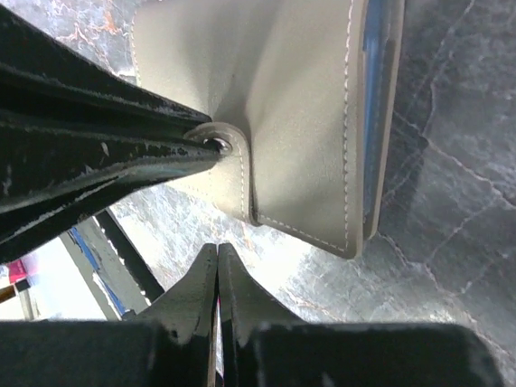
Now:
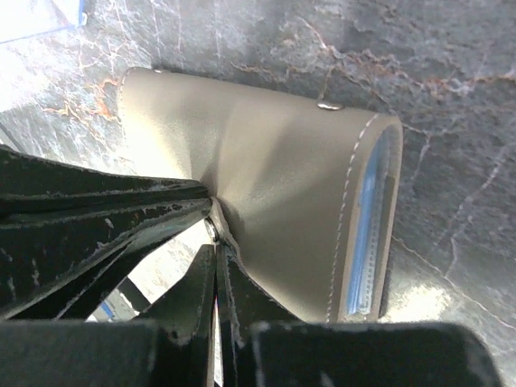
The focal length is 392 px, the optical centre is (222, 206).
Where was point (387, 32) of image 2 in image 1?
out of view
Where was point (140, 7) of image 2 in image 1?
out of view
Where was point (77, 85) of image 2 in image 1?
[88, 1]
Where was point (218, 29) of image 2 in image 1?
out of view
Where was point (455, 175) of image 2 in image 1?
[439, 5]
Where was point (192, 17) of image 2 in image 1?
out of view
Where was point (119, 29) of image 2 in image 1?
out of view
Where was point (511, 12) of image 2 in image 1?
out of view
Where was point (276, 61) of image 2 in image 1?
out of view
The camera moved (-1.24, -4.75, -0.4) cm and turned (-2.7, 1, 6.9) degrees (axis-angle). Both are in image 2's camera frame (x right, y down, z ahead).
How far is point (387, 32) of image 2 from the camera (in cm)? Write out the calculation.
Same point in image 1: out of view, so can't triangulate
Depth by eye ≈ 8.6 cm
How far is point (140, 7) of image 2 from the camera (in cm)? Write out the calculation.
Same point in image 1: out of view, so can't triangulate
Depth by eye ≈ 14.4 cm
